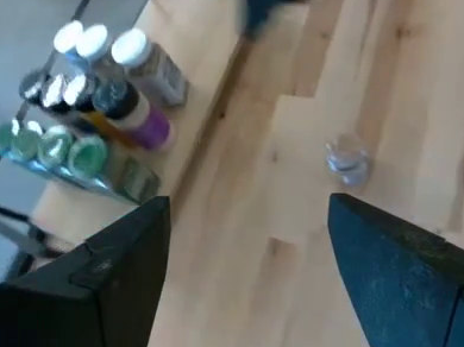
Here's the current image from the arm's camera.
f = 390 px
Q: Sideways adjustment for the white lid at <132, 46>?
A: Should be 9.7 centimeters left.
Q: How far must the jaws travel forward to reach the level of the white lid at <132, 46>?
A: It's 33.8 centimeters.
Q: Looking through the wrist camera, do I go up or down to face the white lid at <132, 46> head-on?
A: Head up to aim at the white lid at <132, 46>.
